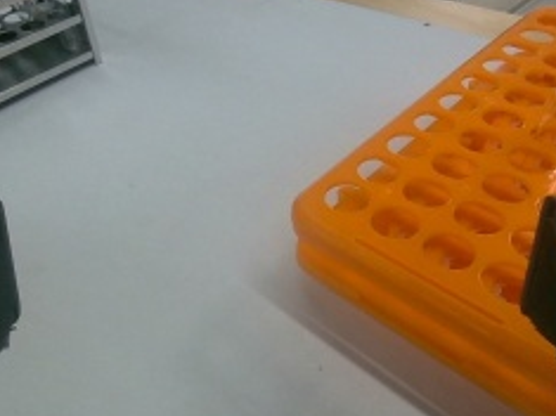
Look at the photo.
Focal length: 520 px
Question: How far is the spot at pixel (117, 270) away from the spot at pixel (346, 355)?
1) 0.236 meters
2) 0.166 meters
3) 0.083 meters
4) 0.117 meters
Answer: 4

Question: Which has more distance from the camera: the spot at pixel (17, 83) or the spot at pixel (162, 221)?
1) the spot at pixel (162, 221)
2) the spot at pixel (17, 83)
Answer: 2

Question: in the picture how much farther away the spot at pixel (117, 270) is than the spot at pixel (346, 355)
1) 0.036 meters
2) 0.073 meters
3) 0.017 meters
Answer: 1

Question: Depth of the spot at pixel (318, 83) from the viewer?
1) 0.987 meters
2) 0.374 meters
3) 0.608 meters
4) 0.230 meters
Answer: 2

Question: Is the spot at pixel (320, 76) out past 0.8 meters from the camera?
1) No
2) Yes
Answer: 1

